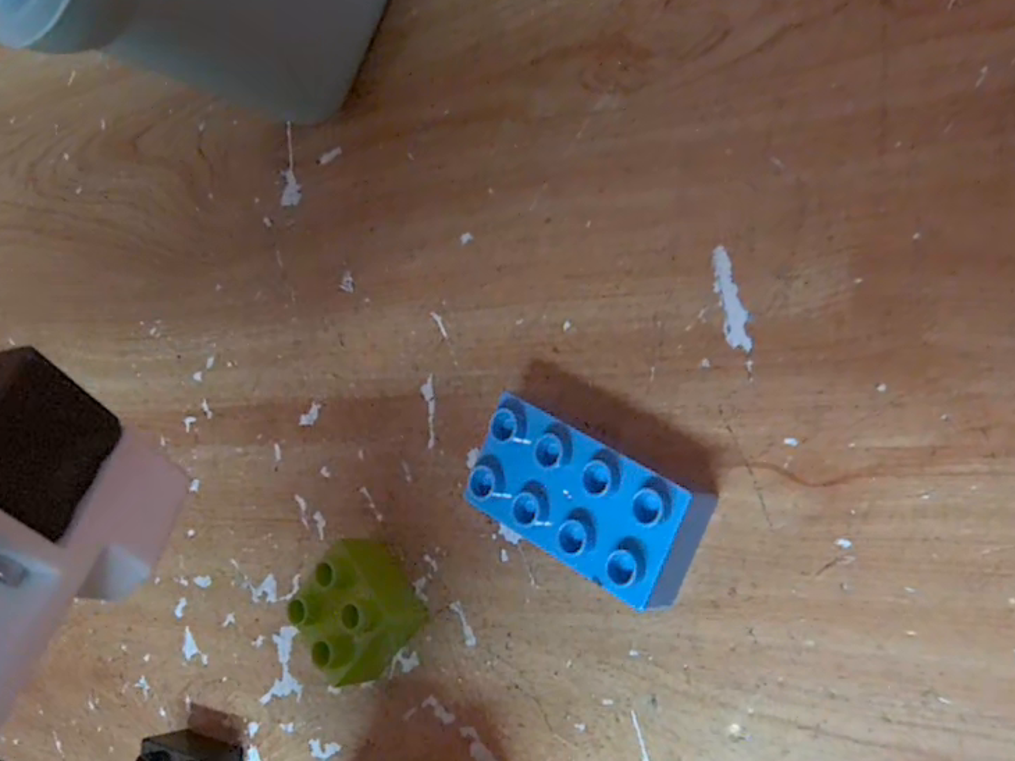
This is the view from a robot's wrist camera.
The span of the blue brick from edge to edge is 31 mm.
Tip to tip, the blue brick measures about 66 mm.
